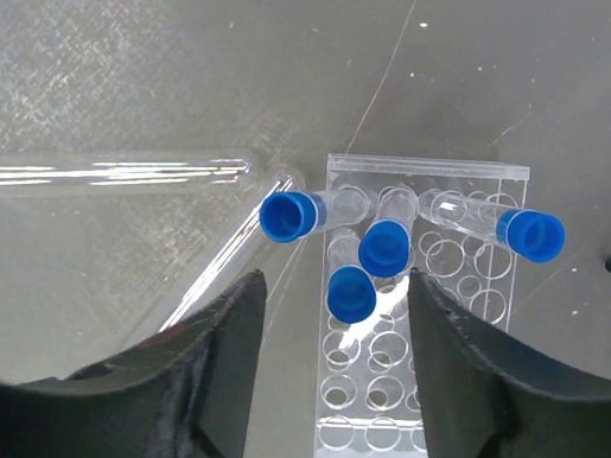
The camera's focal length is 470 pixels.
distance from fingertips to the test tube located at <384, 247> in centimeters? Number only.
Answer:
3.7
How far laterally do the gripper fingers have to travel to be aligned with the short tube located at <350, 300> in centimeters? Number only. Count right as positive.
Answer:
0.4
